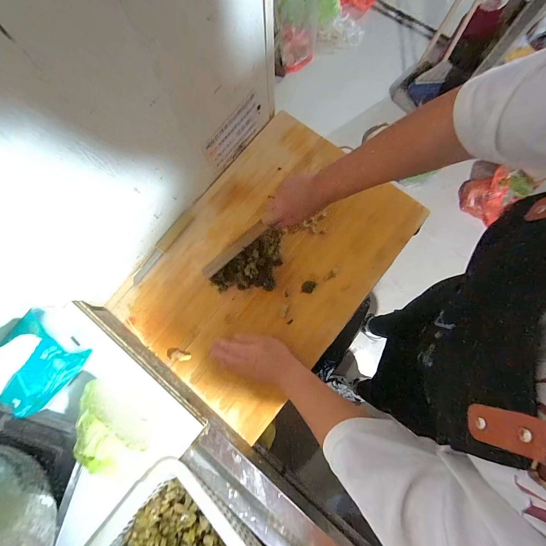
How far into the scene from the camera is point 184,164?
45.3cm

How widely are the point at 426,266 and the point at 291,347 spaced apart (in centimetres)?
106.2

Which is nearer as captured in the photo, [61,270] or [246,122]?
[61,270]

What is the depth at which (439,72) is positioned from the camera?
1.22 m

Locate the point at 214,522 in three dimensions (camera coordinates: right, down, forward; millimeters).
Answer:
(-75, 322, 338)

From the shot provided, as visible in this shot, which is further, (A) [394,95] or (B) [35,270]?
(A) [394,95]

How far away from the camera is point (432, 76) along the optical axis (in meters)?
1.23

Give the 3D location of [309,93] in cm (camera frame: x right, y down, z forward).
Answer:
(24.5, -119.5, 174.4)

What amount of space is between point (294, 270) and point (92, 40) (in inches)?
15.77

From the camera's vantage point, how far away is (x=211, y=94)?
0.42m

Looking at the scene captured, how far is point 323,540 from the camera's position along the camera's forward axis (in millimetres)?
394

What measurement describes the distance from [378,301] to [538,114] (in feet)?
3.36

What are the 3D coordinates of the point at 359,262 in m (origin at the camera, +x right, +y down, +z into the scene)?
(0.171, -0.021, 0.516)

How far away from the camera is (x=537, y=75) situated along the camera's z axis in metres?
0.22

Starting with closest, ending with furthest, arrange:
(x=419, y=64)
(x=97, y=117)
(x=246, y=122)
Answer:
(x=97, y=117), (x=246, y=122), (x=419, y=64)

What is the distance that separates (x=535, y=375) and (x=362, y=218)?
38.6cm

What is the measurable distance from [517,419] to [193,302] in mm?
470

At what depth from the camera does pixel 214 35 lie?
1.226ft

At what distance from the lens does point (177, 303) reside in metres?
0.52

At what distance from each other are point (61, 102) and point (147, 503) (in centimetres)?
52.0

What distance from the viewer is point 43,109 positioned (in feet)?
0.79

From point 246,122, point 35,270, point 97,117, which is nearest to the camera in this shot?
point 97,117

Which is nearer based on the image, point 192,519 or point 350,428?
point 350,428
